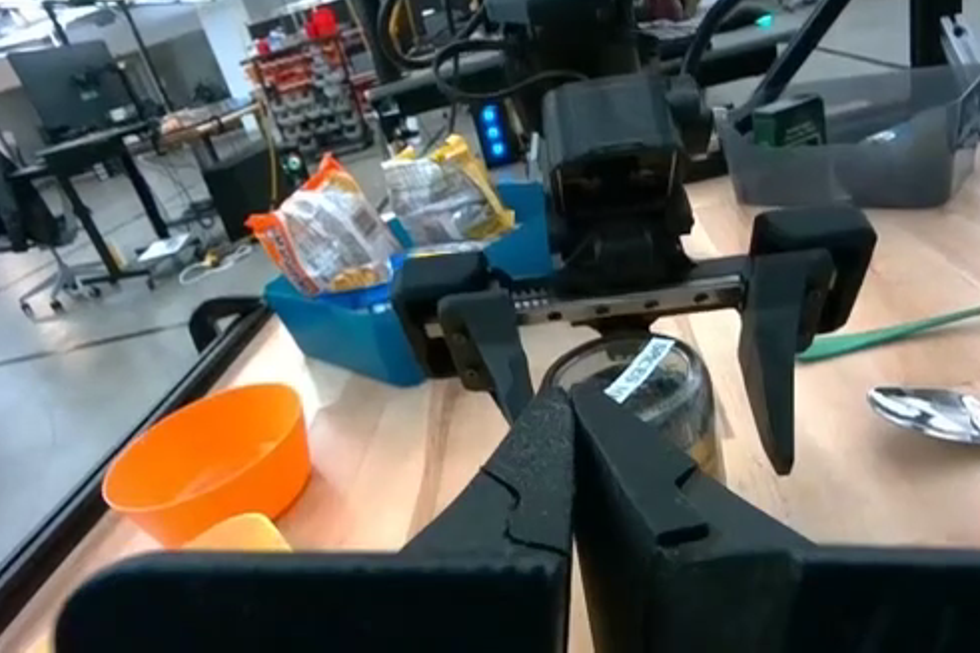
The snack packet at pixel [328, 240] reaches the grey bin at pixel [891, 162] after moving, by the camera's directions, 457 mm right, 58 mm up and 42 mm back.
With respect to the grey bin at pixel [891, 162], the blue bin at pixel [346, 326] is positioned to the left in the frame.
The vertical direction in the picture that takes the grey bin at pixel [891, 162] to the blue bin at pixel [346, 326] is down.
